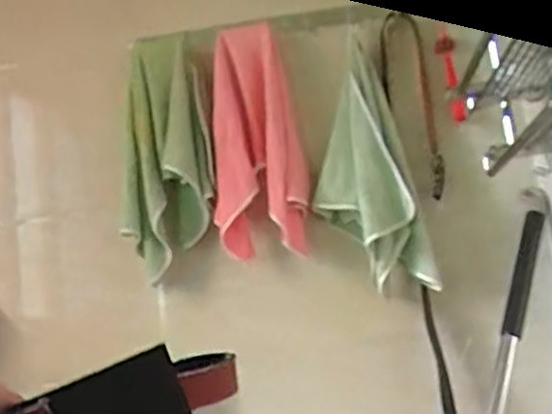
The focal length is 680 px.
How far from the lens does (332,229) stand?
1.10 meters

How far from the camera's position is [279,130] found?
3.656ft

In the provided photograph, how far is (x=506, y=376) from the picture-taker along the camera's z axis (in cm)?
108.1

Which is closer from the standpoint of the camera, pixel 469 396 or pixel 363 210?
pixel 363 210

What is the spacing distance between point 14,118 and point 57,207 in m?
0.32

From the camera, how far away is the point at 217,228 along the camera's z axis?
3.690 ft

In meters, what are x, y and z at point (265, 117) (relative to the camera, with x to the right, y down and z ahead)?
(-0.018, -0.149, 1.128)

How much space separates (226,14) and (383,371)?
2.033ft

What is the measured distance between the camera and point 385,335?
1.10 meters

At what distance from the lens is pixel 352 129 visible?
1.06 metres

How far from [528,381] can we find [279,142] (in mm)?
544

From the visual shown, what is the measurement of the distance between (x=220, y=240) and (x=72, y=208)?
1034mm

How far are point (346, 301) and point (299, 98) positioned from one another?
343 mm

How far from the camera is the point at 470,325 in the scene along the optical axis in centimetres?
112.1

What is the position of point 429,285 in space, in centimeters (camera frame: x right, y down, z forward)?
(24.4, 12.5, 106.9)

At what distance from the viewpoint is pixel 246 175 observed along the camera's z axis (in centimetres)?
111.6

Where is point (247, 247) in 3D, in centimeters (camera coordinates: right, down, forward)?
(-4.7, 6.8, 114.2)

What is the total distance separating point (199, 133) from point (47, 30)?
514 mm

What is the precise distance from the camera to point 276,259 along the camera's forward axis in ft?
3.75

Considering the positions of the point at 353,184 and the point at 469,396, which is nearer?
the point at 353,184
